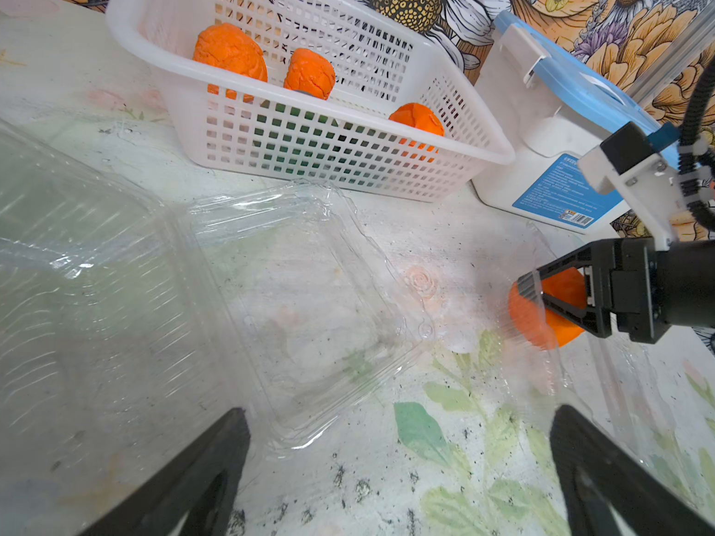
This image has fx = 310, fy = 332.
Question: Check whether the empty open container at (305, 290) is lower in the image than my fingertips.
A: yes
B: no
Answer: B

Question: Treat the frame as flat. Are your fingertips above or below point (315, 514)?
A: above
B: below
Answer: A

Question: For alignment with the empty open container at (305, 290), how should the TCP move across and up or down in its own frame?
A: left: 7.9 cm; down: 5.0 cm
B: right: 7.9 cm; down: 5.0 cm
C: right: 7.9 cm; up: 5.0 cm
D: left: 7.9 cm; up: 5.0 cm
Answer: A

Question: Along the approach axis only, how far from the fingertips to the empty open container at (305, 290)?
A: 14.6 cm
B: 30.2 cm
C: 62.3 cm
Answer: A

